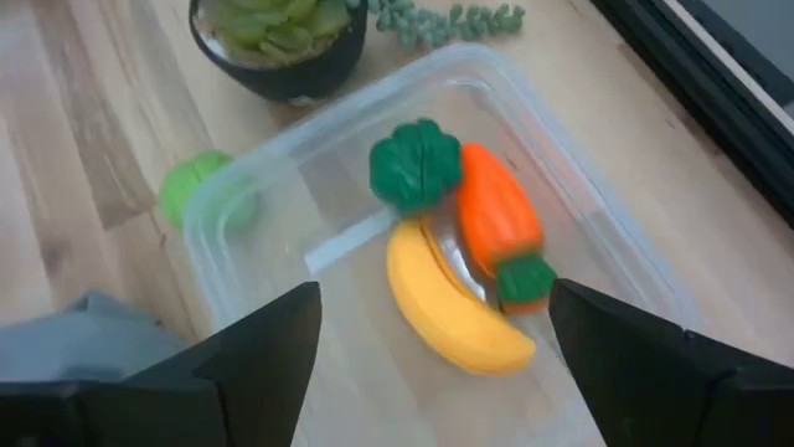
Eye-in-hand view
Which of the banana located at column 449, row 312 or the tupperware located at column 596, row 266 does not have the other one to its left, from the camera's view? -> the banana
Suppose the image is cut in two down the middle and only the left piece is saved. Is the tupperware located at column 596, row 266 in the saved piece? -> no
